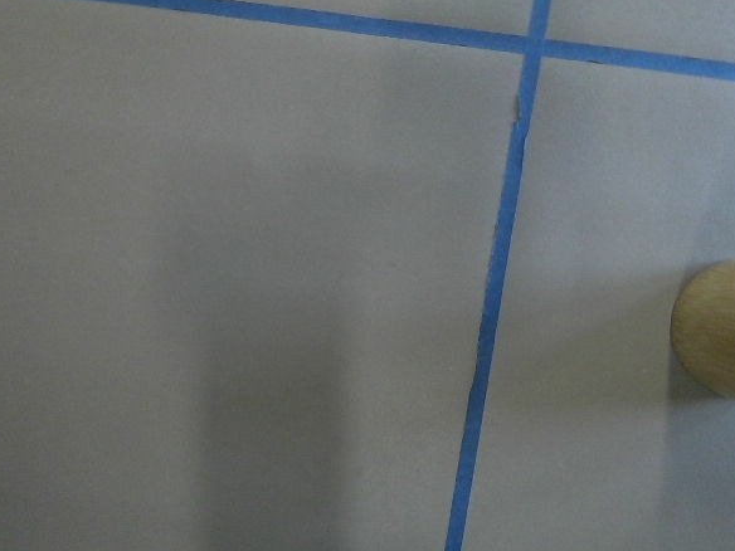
> Estimate the distance between the camera and the spot at pixel (243, 316). Use millimetres.
about 359 millimetres
> Say the depth of the spot at pixel (460, 547). Use millimetres.
about 359 millimetres
> What's the z-distance of the spot at pixel (711, 452) from the camera? Use millimetres.
about 346 millimetres
> What's the as-the-crow-flies distance from the spot at pixel (50, 140) to the spot at pixel (711, 452)? Use millimetres.
about 444 millimetres
> Depth estimate for the spot at pixel (50, 140), please. Use millimetres.
about 360 millimetres
> Camera distance of the spot at pixel (166, 277)? Use millimetres.
about 361 millimetres
> What's the distance from my viewpoint to the spot at pixel (671, 471)? Use millimetres.
about 349 millimetres
